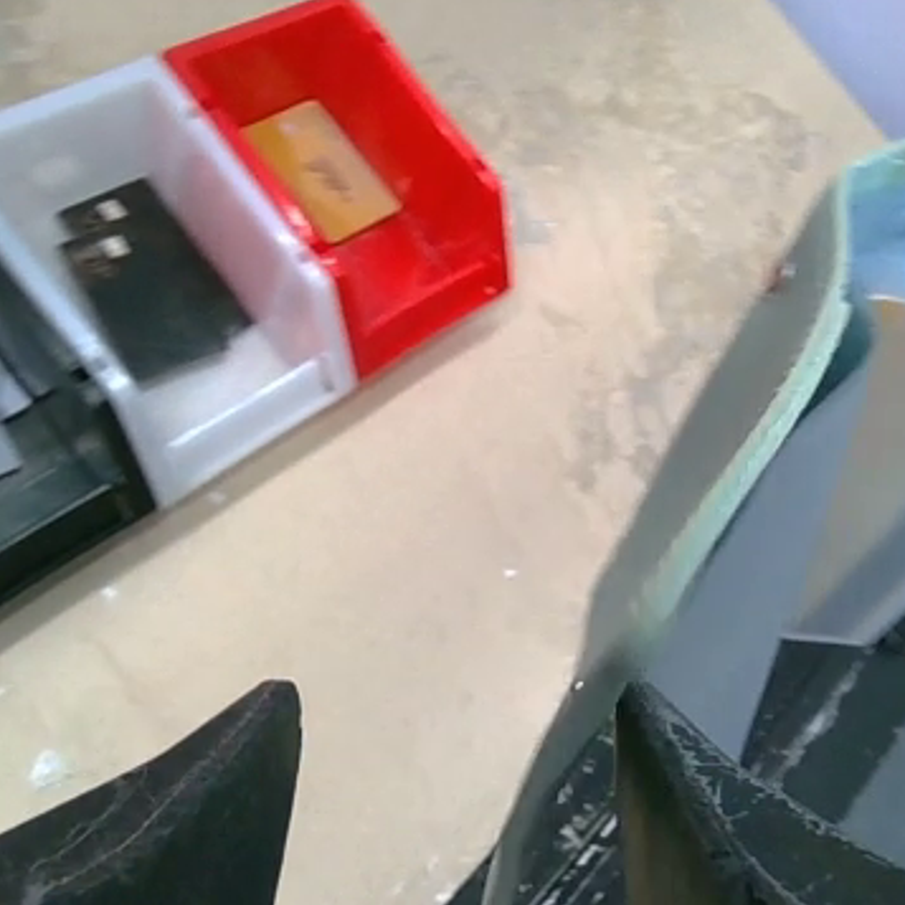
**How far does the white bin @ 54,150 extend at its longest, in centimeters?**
18.6

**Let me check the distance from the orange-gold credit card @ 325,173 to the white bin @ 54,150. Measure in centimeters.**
15.9

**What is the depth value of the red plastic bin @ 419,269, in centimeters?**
59.0

